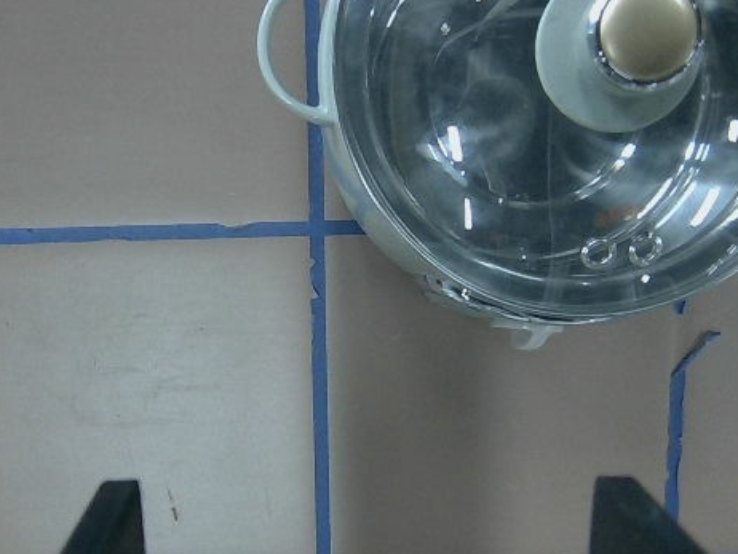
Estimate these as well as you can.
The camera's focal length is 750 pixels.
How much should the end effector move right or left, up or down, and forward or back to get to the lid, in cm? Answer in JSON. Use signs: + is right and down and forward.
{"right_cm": 9.2, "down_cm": -9.0, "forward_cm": 17.3}

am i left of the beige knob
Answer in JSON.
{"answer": true}

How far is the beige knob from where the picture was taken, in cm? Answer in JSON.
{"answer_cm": 28.1}

